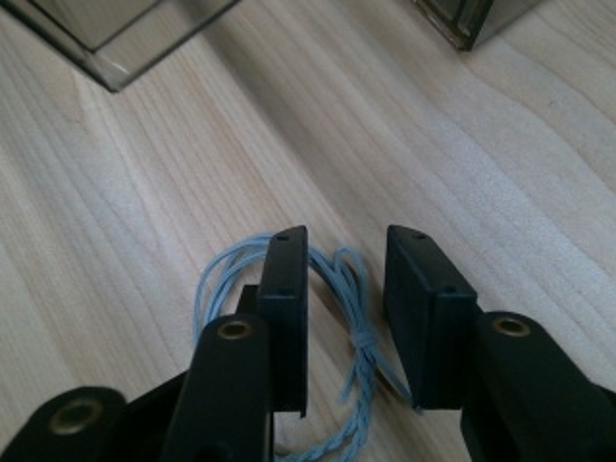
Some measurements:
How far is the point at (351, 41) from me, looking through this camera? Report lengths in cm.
About 12.9 cm.
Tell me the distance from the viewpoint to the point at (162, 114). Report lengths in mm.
About 130 mm.
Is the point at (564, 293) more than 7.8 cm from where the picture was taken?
Yes
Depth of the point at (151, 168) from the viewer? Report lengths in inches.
The camera is 5.0 in from the point at (151, 168).
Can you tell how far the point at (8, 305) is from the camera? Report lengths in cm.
About 12.4 cm.
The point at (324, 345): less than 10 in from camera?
Yes
